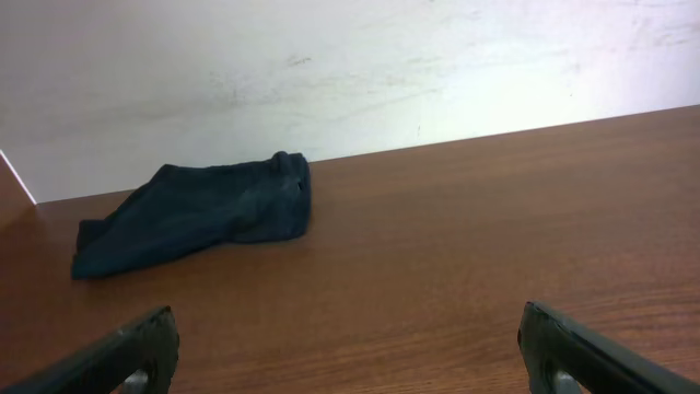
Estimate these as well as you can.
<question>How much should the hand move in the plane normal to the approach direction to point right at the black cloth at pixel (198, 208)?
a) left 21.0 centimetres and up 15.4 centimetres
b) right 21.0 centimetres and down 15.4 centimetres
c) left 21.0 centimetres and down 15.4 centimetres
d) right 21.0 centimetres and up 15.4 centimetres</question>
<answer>c) left 21.0 centimetres and down 15.4 centimetres</answer>
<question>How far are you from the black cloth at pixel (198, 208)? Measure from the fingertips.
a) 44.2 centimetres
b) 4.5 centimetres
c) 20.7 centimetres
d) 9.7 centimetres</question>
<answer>a) 44.2 centimetres</answer>
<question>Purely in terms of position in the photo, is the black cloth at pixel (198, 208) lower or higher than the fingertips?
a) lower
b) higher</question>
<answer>b) higher</answer>
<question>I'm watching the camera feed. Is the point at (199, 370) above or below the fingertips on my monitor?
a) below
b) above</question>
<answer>a) below</answer>
